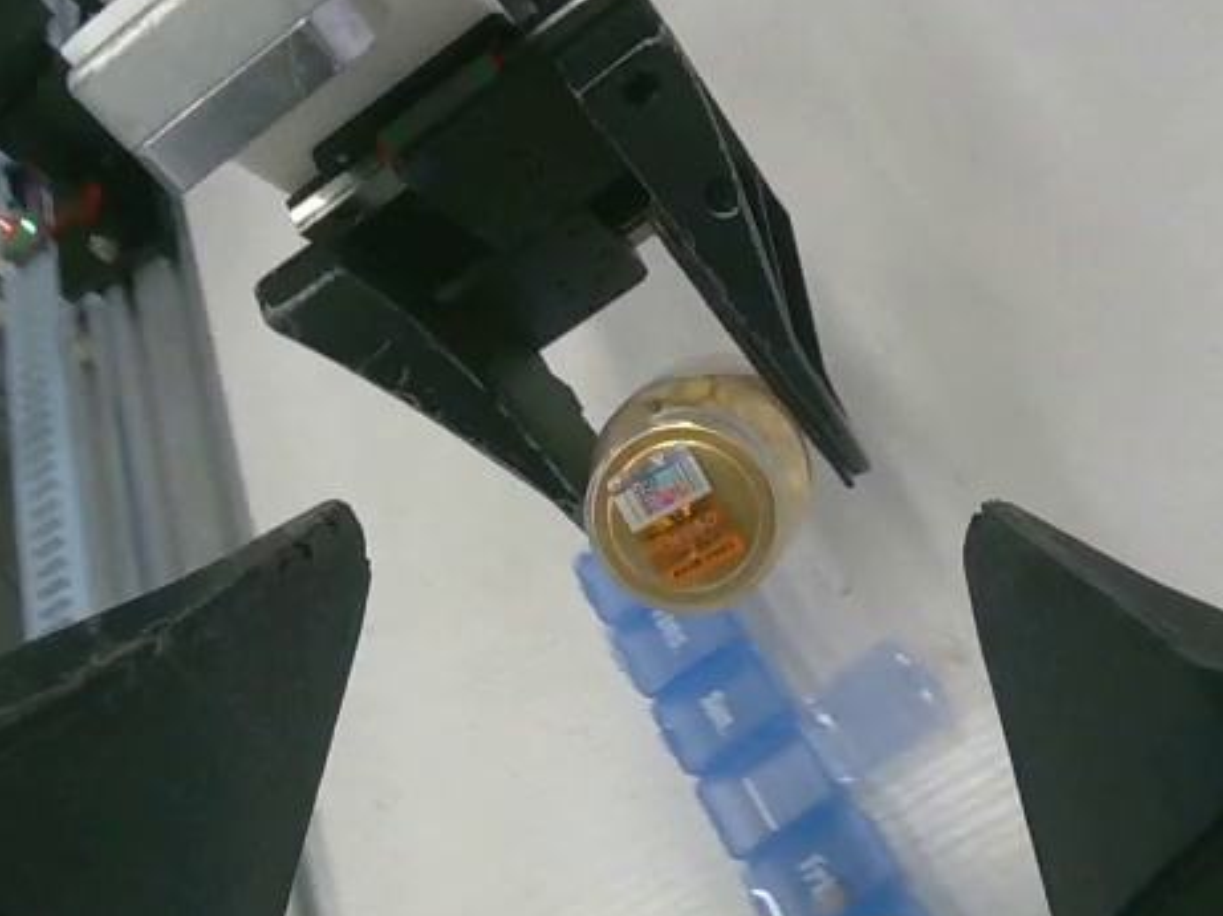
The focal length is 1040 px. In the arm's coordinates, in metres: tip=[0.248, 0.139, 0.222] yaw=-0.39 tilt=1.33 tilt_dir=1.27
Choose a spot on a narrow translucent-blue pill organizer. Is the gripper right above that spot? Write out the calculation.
Narrow translucent-blue pill organizer: pixel (770, 755)
Going straight down, the gripper lands at: (904, 716)
Offset right in the image ≈ -0.038 m
Offset up in the image ≈ -0.012 m
Image right, in the arm's axes = (cos(yaw), sin(yaw)) = (cos(-0.39), sin(-0.39)) = (0.925, -0.380)
Image up, in the arm's axes = (-sin(yaw), cos(yaw)) = (0.380, 0.925)
Move = offset right · image right + offset up · image up = -0.038 · (0.925, -0.380) + (-0.012) · (0.380, 0.925) = (-0.040, 0.003) m
New position = tip + move = (0.248, 0.139) + (-0.040, 0.003) = (0.208, 0.142) m
Distance to move = √((-0.040)² + 0.003²) = 0.040 m
Lined up (within 0.02 m)? 0.040 ≥ 0.02, so no
